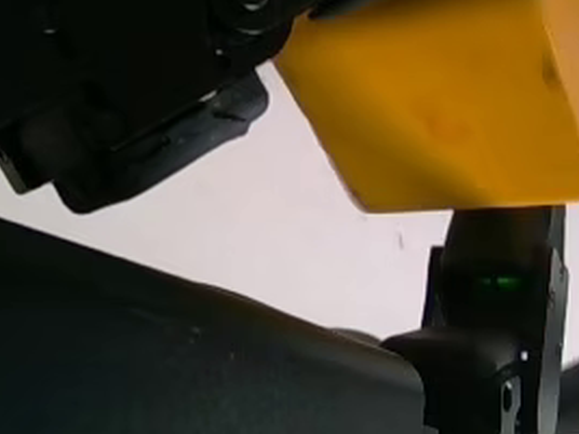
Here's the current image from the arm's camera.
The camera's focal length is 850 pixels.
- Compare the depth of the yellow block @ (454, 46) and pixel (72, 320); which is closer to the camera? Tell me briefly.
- That's pixel (72, 320).
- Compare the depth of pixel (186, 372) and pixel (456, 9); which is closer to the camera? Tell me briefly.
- That's pixel (186, 372).
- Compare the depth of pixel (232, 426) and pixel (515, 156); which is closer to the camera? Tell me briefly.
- That's pixel (232, 426).
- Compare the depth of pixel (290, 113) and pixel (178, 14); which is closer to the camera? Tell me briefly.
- That's pixel (178, 14).
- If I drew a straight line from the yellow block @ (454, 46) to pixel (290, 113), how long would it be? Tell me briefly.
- I get 19.7 cm.
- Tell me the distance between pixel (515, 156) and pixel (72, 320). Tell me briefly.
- Somewhere around 9.3 cm.
